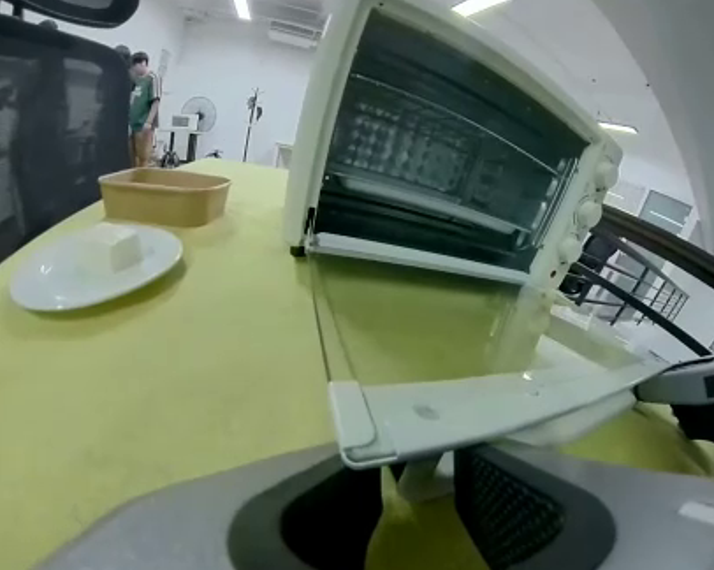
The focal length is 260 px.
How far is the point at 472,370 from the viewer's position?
0.584 feet

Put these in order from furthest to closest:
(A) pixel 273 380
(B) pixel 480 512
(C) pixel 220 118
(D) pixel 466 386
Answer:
1. (C) pixel 220 118
2. (A) pixel 273 380
3. (D) pixel 466 386
4. (B) pixel 480 512

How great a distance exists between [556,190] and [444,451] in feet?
1.300

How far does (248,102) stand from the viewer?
458.1 cm

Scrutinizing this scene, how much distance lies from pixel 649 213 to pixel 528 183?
5.401 m

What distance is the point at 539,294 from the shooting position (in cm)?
37.2

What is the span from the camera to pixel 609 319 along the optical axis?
2.152m

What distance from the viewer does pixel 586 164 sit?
0.864ft

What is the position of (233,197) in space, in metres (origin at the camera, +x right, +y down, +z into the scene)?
(-0.223, -0.154, 0.461)

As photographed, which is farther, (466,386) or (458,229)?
(458,229)

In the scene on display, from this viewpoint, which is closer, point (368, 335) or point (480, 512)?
point (480, 512)

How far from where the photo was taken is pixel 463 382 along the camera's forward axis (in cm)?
10.5

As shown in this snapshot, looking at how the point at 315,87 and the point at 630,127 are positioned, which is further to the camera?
the point at 630,127

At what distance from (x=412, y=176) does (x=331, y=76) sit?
5.64 inches

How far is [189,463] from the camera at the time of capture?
0.310 feet

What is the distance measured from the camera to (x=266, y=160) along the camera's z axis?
5.171 m

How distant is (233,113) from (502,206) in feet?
19.325

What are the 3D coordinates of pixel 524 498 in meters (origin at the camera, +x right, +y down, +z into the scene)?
(0.045, 0.062, 0.051)

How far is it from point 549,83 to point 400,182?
0.206 metres

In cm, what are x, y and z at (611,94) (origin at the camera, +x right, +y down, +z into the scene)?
(371.1, -319.0, 246.7)

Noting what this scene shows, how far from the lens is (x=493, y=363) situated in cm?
19.1

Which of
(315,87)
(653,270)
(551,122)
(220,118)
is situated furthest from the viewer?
(220,118)

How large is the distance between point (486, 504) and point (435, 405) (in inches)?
1.67
